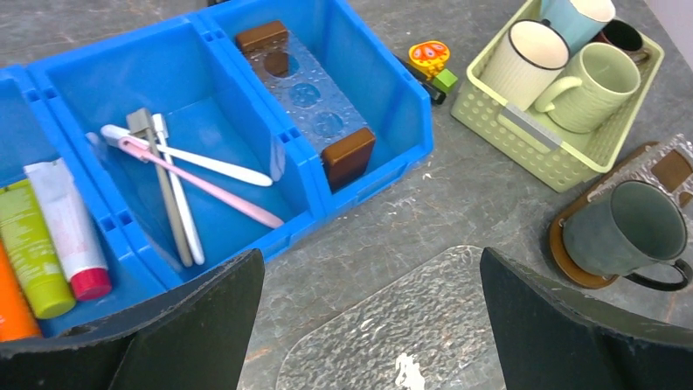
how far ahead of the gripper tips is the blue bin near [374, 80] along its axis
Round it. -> 31 cm
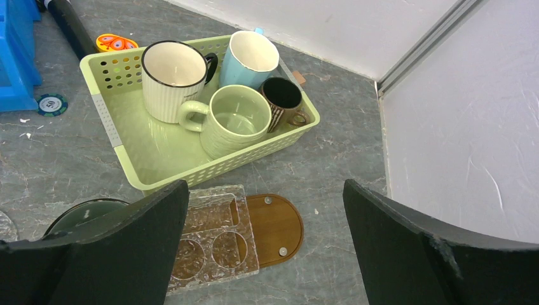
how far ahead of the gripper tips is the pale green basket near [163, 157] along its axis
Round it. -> 18 cm
